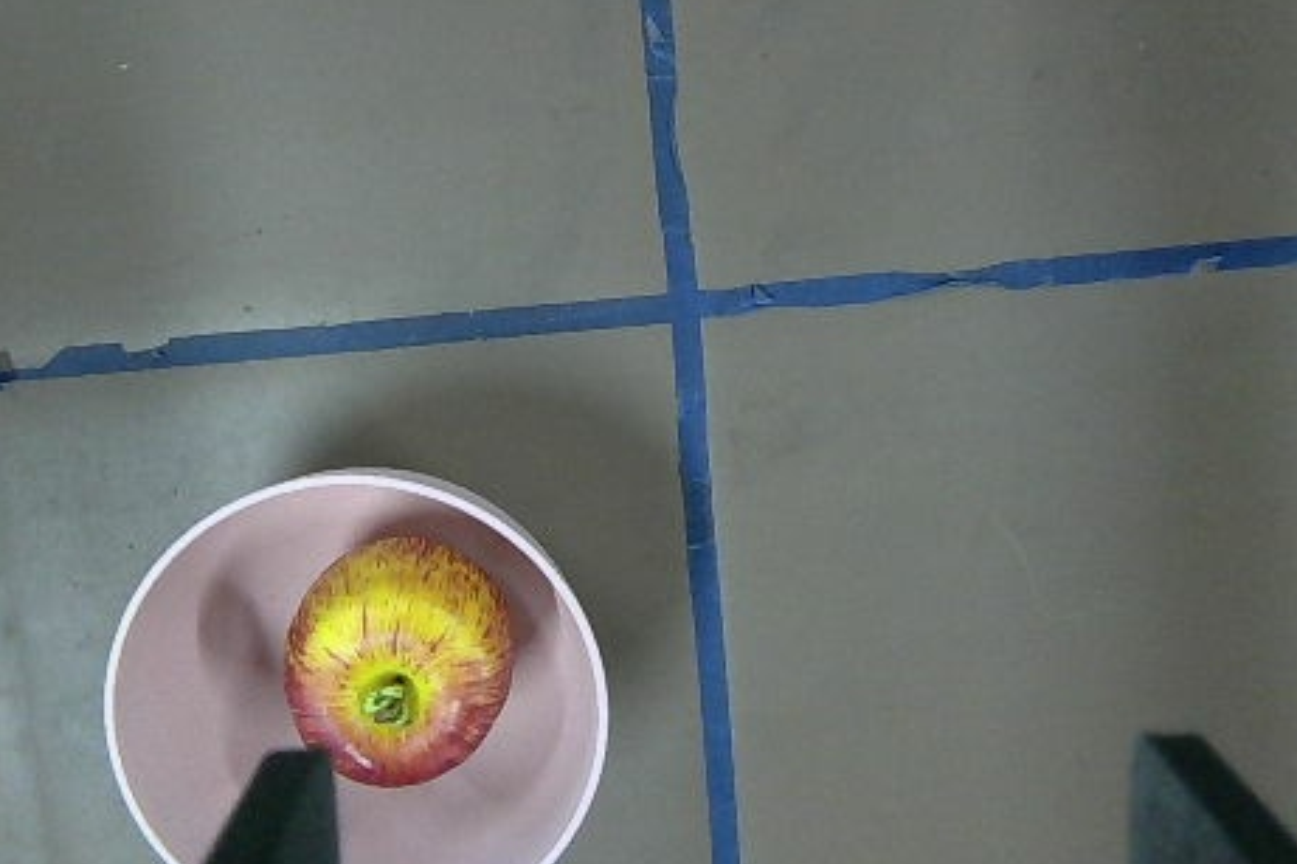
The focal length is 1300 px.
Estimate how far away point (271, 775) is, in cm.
13.8
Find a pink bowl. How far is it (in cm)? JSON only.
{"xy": [437, 851], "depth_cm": 43.2}
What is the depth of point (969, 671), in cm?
45.8
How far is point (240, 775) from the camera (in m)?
0.431
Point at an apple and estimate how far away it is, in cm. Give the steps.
Pixel: (400, 654)
Edge pixels: (297, 611), (495, 710)
Size in pixels = √((495 − 297)² + (710 − 611)²) = 221 px
Real size ≈ 6.8 cm
Depth = focal length × real size / size in pixels = 1300 × 6.8 / 221 = 40.0 cm
